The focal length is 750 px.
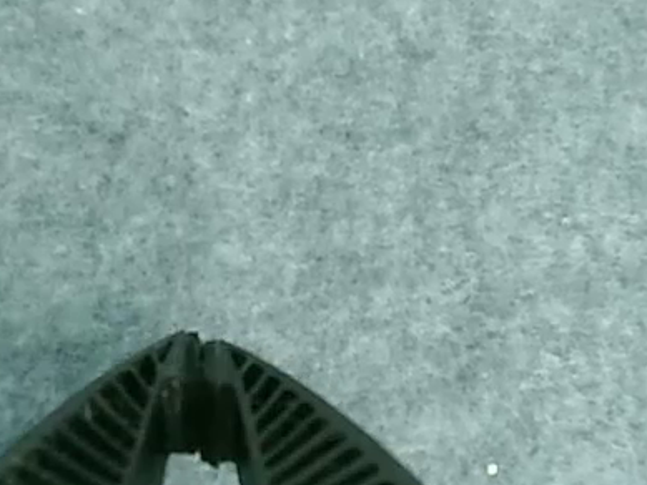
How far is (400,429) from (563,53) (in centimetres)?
9.1

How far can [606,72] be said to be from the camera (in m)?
0.17

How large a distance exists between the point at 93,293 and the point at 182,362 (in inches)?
1.34

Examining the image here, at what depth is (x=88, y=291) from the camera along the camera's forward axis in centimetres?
13.8

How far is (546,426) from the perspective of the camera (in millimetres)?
149

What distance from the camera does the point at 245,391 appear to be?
11.1 cm

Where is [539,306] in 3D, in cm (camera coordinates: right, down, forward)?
(4.3, 1.3, 15.5)

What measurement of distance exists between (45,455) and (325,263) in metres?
0.07

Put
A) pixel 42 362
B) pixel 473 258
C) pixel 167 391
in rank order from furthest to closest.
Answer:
pixel 473 258
pixel 42 362
pixel 167 391

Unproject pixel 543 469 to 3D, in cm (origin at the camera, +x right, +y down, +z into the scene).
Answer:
(4.1, 4.3, 14.7)

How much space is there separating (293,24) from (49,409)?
9.2cm

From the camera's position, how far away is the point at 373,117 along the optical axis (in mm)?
158

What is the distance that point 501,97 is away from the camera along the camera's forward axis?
16.5cm

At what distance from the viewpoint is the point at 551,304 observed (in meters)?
0.15

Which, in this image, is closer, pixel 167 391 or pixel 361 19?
pixel 167 391

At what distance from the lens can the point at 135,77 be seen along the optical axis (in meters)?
0.15

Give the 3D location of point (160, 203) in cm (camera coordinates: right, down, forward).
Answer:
(-3.2, -0.8, 14.4)

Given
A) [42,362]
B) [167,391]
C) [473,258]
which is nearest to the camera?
[167,391]

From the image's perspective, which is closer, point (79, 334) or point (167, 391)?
point (167, 391)

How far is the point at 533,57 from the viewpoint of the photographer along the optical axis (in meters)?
0.17

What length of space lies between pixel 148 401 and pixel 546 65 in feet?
0.38
